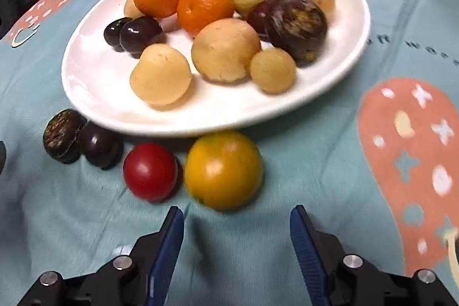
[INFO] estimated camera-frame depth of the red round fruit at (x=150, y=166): 12.8 cm
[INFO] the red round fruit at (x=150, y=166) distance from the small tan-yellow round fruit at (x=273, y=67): 8.6 cm
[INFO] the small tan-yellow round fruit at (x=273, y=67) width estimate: 2.8 cm
